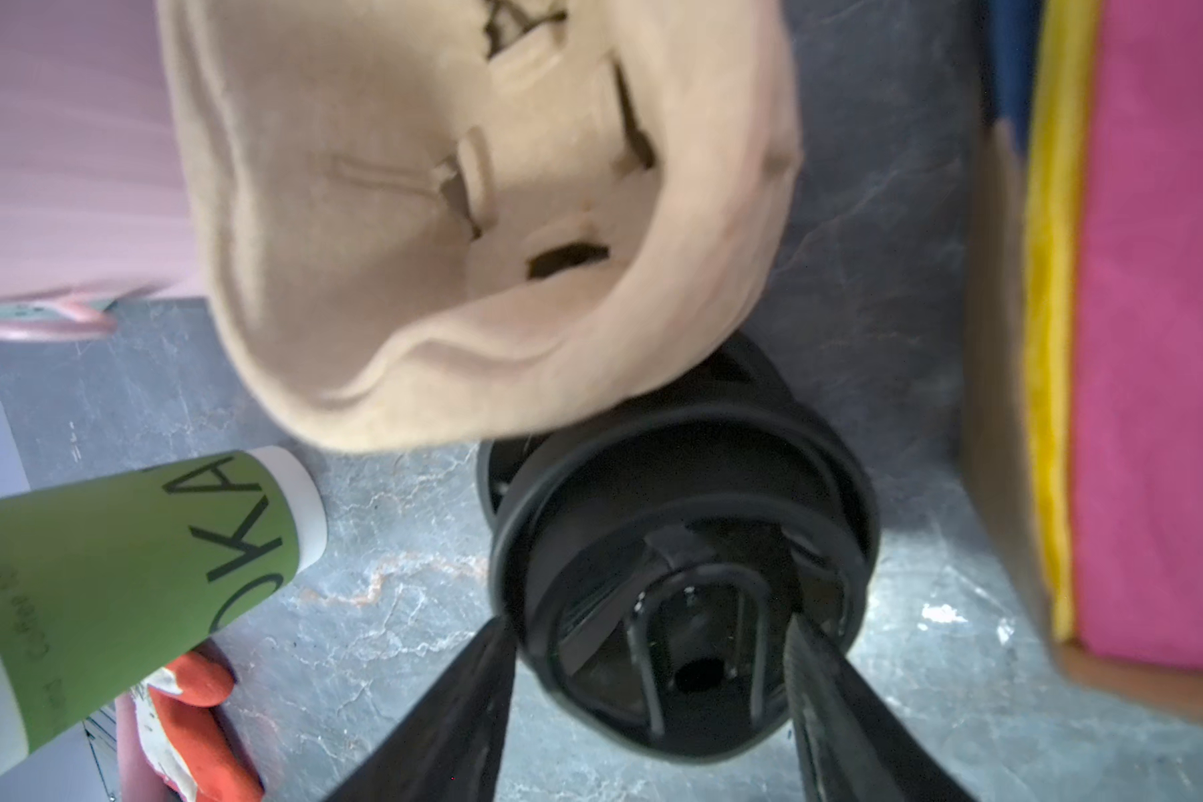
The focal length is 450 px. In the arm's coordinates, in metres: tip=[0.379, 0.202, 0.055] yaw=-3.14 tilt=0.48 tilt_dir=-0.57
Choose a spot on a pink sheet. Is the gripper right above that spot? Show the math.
Pink sheet: pixel (1178, 327)
Where the gripper would land: (707, 543)
Offset right in the image ~ 0.066 m
Offset up in the image ~ 0.066 m
Image right, in the arm's axes = (cos(yaw), sin(yaw)) = (cos(-3.14), sin(-3.14)) = (-1.000, -0.002)
Image up, in the arm's axes = (-sin(yaw), cos(yaw)) = (0.002, -1.000)
Move = offset right * image right + offset up * image up = 0.066 * (-1.000, -0.002) + 0.066 * (0.002, -1.000) = (-0.066, -0.066) m
Target = tip + move = (0.379, 0.202) + (-0.066, -0.066) = (0.313, 0.136) m
Length of the move = sqrt((-0.066)**2 + (-0.066)**2) = 0.093 m
Lined up (within 0.02 m)? 0.093 >= 0.02, so no
